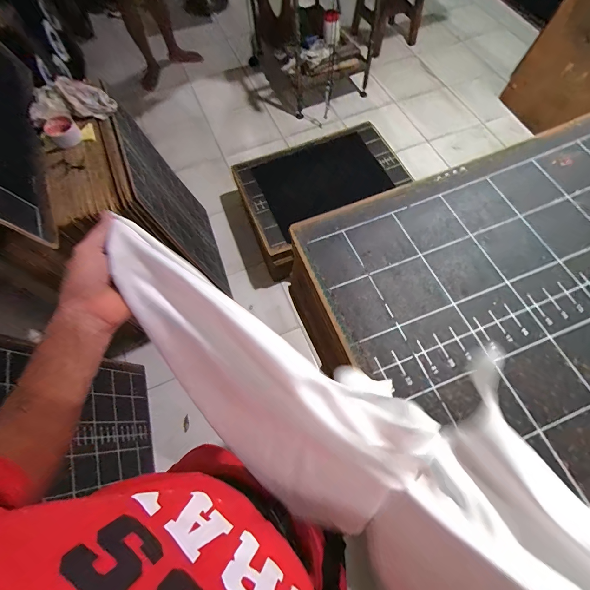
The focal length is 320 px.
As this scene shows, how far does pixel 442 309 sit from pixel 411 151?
173.7 cm

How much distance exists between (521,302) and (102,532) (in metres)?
0.590

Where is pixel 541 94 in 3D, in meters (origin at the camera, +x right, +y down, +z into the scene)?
(1.554, -1.267, 2.046)

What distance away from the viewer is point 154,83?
229.6cm

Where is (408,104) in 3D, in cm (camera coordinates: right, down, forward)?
(81.7, -137.8, 234.6)

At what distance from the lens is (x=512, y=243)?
55.9 cm

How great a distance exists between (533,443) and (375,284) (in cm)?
30.1

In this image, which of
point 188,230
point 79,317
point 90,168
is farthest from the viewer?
point 188,230

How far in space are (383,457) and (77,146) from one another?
3.670 feet

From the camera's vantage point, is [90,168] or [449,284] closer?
[449,284]

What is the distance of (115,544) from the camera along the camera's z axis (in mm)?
217

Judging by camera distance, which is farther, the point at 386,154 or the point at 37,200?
the point at 386,154

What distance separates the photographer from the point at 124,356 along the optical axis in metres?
1.456

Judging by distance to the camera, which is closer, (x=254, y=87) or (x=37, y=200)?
(x=37, y=200)

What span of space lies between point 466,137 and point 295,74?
112.0 cm

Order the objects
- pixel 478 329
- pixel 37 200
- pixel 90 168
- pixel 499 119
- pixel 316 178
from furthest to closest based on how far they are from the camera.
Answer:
pixel 499 119 > pixel 316 178 > pixel 90 168 > pixel 37 200 > pixel 478 329

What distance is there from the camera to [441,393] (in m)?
0.460

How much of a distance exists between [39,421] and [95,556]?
0.201 metres

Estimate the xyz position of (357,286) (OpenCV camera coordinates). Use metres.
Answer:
(0.103, -0.014, 0.537)

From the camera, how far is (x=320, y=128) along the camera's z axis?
2161mm

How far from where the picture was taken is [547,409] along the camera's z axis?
44.4cm

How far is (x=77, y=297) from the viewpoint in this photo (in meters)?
0.326

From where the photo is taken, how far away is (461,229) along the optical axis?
0.574 m
